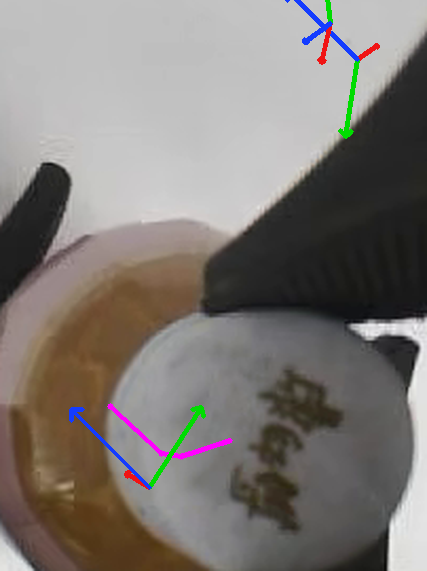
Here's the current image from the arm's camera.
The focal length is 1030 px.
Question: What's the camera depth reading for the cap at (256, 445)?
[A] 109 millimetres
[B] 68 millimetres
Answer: [A] 109 millimetres

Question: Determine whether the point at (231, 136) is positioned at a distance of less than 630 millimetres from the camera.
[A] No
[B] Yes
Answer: [B] Yes

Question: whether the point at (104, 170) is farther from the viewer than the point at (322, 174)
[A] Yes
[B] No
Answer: [A] Yes

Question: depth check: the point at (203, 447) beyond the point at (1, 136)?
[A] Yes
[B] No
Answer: [B] No

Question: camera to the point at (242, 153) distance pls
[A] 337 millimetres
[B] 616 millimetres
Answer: [A] 337 millimetres

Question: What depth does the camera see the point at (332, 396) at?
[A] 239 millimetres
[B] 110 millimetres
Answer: [B] 110 millimetres

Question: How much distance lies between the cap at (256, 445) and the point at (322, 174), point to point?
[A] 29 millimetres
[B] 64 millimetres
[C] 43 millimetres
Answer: [A] 29 millimetres

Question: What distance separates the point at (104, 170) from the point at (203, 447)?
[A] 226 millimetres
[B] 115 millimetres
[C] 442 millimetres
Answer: [A] 226 millimetres

